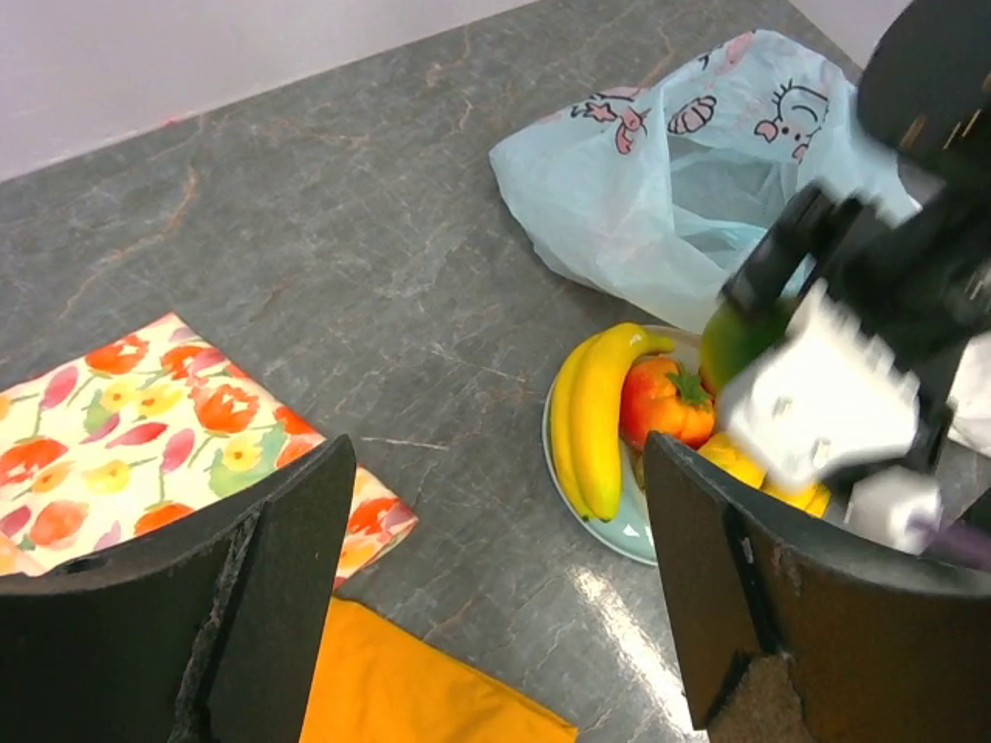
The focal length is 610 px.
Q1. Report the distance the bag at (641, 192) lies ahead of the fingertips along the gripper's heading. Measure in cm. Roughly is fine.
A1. That'd be 31 cm.

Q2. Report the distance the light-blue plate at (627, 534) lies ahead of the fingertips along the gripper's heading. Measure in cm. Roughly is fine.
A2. That'd be 12 cm.

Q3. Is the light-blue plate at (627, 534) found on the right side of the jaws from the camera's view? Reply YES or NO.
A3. YES

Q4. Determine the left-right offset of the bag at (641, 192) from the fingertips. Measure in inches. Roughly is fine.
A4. Something like 4 in right.

